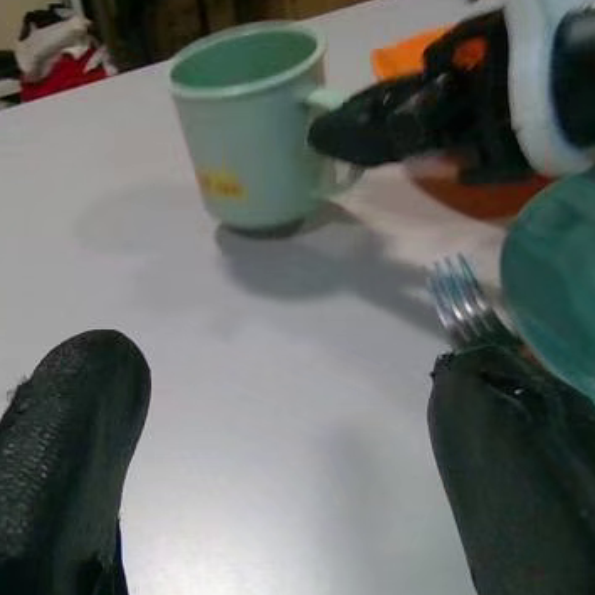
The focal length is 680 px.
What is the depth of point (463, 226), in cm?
35.7
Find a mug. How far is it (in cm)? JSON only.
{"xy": [256, 125], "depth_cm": 33.2}
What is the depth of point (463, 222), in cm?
35.8
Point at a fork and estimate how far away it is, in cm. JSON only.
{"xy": [463, 296], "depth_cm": 30.6}
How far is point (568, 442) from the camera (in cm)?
6.8
